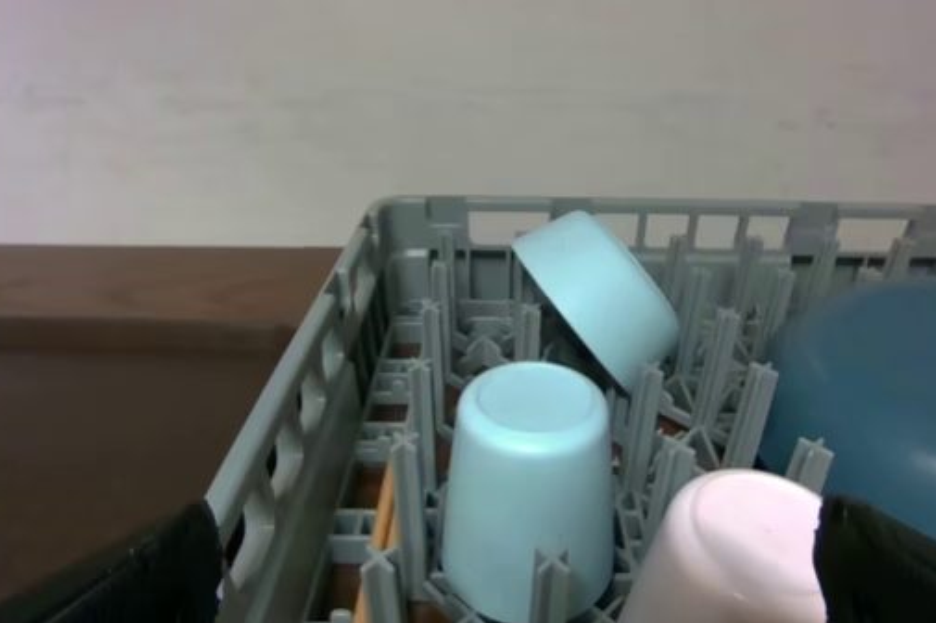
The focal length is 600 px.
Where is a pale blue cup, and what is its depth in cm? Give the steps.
Pixel: (531, 492)
Endpoints: (447, 493), (610, 493)
Size in the image = 610 - 447 = 163 px
Actual size ≈ 6.1 cm
Distance = focal length * actual size / size in the image = 600 * 6.1 / 163 = 22.5 cm
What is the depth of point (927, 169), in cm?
57.4
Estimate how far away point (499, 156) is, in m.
0.57
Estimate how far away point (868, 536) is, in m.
0.08
